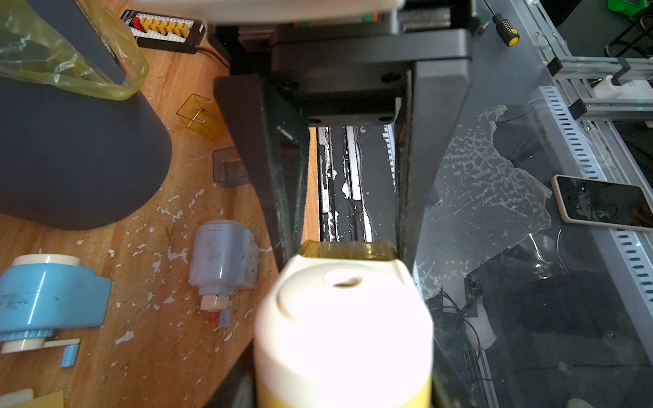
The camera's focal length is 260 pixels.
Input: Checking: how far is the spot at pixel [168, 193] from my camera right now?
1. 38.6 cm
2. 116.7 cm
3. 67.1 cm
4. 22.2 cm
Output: 1.
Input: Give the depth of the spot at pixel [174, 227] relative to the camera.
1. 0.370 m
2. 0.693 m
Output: 1.
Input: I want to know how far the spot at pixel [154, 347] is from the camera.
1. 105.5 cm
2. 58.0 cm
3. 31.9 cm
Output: 3.
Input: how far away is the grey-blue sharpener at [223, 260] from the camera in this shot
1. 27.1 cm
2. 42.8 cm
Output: 1.
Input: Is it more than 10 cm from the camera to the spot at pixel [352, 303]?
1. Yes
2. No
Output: 2.
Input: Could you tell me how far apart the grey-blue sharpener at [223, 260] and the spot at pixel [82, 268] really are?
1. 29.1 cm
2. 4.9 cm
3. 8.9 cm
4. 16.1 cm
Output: 4.
